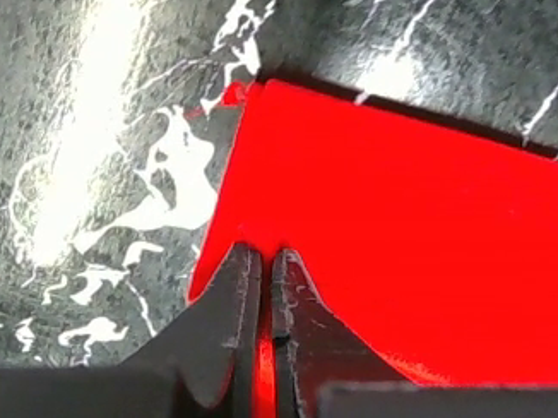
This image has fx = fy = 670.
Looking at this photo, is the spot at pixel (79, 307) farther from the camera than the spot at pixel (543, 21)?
yes
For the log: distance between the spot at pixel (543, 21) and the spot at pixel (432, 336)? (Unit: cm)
10.3 centimeters
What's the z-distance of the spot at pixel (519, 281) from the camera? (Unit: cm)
21.3 centimeters
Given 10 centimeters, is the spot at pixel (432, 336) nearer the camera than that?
no
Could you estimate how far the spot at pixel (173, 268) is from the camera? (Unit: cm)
22.1 centimeters
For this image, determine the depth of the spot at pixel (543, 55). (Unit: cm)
19.3 centimeters
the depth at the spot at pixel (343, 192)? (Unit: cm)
20.0 centimeters
